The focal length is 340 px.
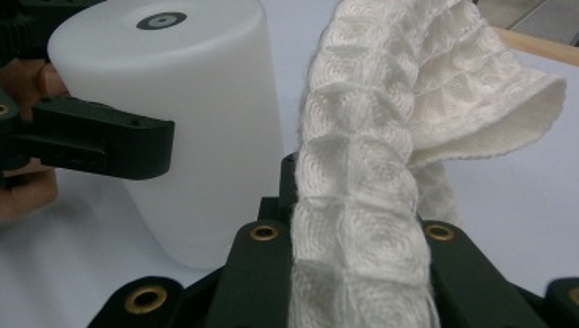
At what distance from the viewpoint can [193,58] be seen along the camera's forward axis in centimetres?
12.2

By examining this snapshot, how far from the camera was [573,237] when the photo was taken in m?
0.18

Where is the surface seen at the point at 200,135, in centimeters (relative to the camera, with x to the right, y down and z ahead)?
(-3.6, -1.1, 13.9)

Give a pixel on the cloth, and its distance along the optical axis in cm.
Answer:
(380, 168), 7.1 cm

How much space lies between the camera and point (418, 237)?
6.6cm

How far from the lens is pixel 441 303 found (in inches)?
2.41

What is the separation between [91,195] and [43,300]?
7.5 centimetres

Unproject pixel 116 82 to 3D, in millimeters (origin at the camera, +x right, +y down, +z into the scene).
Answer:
(-61, -29, 122)

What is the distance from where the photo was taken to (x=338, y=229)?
0.07 m

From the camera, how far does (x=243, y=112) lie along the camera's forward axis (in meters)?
0.14

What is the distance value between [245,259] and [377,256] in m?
0.03

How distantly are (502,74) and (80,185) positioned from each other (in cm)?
26.8

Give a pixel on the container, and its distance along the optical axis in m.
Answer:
[184, 121], 0.134 m

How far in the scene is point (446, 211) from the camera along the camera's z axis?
14.6 centimetres

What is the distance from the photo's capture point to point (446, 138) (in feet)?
0.37

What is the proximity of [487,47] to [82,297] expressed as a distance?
0.746 feet

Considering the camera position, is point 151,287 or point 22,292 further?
point 22,292

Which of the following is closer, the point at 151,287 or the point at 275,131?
the point at 151,287

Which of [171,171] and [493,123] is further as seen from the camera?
[171,171]
